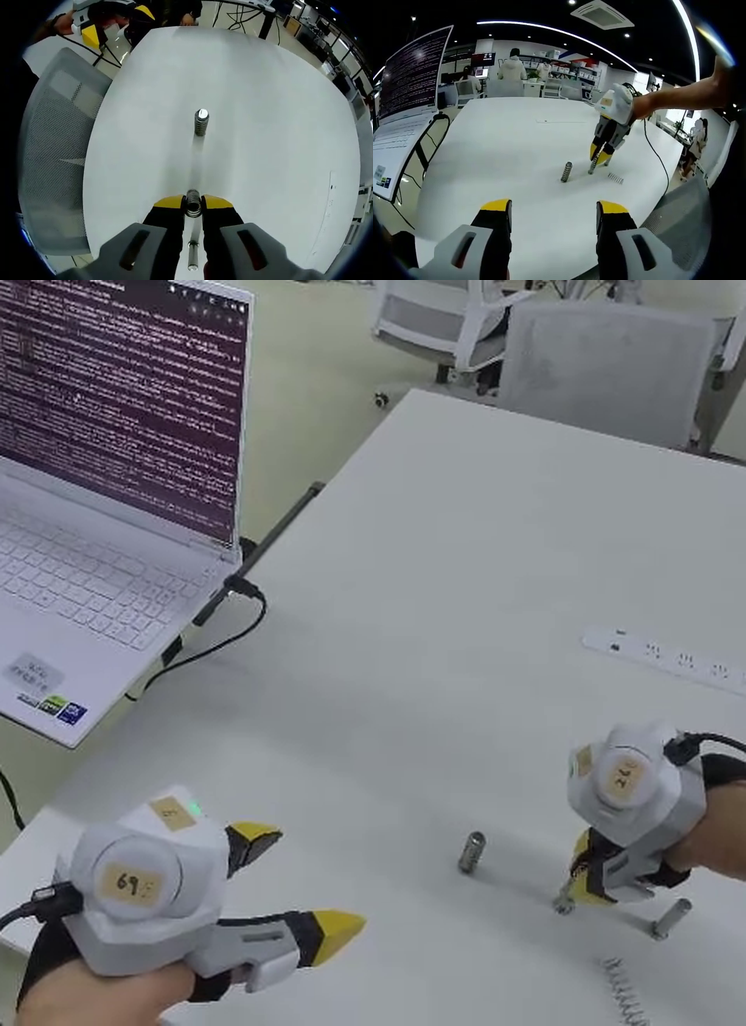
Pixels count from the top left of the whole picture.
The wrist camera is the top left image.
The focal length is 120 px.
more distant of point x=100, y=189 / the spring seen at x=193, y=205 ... point x=100, y=189
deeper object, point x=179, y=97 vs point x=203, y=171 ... point x=179, y=97
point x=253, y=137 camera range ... 17.9 cm
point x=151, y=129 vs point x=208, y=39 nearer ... point x=151, y=129
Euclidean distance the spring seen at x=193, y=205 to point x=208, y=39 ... 37.4 cm
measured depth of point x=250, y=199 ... 15.5 cm
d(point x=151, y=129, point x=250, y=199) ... 18.7 cm
